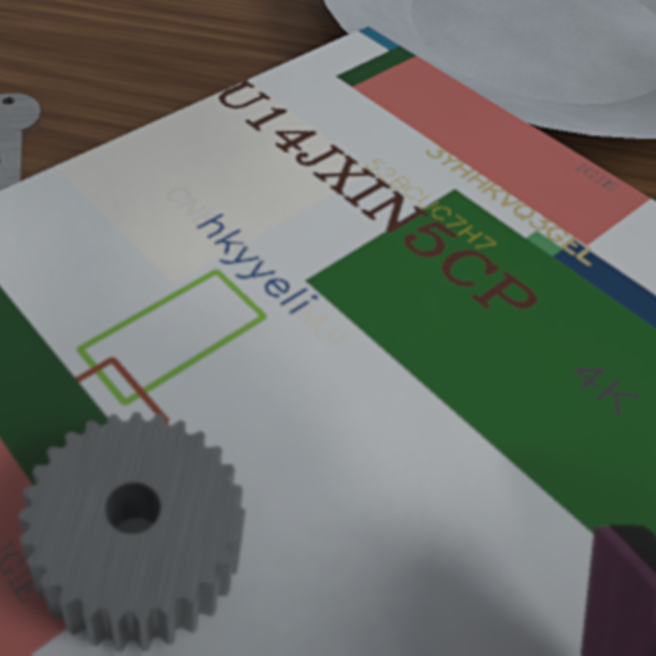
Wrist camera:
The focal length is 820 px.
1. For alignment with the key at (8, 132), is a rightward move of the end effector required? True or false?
False
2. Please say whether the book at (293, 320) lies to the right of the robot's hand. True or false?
True
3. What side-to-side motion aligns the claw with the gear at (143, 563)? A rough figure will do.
Left by 1 cm
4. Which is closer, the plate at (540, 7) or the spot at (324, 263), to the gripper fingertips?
The spot at (324, 263)
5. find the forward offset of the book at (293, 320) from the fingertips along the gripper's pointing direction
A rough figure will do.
Approximately 5 cm
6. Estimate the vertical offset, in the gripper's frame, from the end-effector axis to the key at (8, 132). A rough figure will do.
Up by 6 cm
